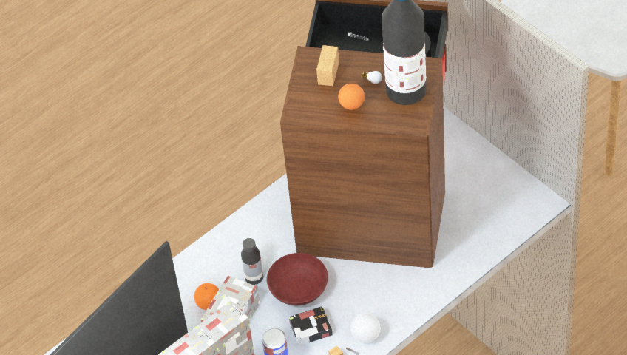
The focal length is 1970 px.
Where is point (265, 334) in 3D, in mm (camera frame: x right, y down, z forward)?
(-106, 345, 4328)

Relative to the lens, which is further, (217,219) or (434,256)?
(217,219)

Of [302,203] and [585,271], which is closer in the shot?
[302,203]

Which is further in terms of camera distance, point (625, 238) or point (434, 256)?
point (625, 238)

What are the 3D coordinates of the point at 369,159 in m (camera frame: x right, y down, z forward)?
(0.121, -0.039, 4.285)

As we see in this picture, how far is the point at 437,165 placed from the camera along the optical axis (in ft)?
14.57

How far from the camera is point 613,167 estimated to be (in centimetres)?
582.4

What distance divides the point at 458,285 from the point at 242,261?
0.50m

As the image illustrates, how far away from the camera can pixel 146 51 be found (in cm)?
627.5

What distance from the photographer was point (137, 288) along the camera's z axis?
161.31 inches

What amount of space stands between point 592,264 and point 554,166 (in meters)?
1.11

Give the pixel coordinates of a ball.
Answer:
[365,328]

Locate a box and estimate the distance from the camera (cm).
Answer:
(310, 325), 446.1 cm

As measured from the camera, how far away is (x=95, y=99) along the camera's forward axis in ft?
20.23

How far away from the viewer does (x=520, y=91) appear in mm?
4527

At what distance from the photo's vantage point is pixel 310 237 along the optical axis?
4.55 meters

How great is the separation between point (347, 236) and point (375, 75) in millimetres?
443

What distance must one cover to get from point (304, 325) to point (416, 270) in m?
0.30

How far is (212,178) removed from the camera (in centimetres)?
594.1
